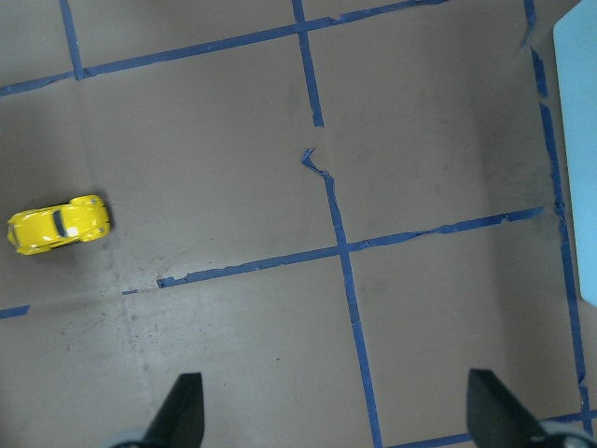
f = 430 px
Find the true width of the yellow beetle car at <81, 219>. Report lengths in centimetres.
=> About 4.2 cm
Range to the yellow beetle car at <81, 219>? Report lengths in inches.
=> About 17.6 in
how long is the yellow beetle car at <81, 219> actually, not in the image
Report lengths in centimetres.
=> About 10.6 cm
